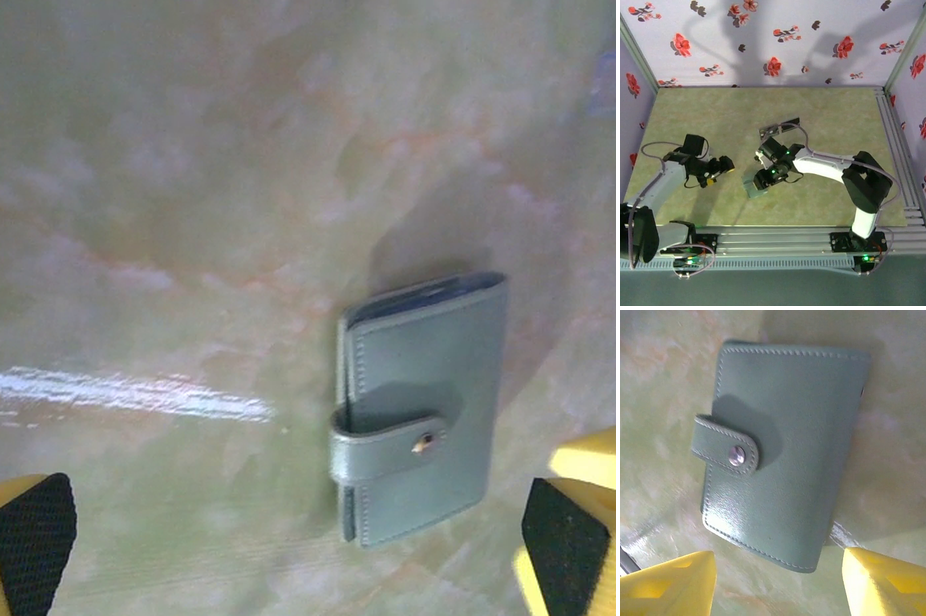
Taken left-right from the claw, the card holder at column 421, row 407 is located 46 millimetres right.
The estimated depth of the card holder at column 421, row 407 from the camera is 196 millimetres.
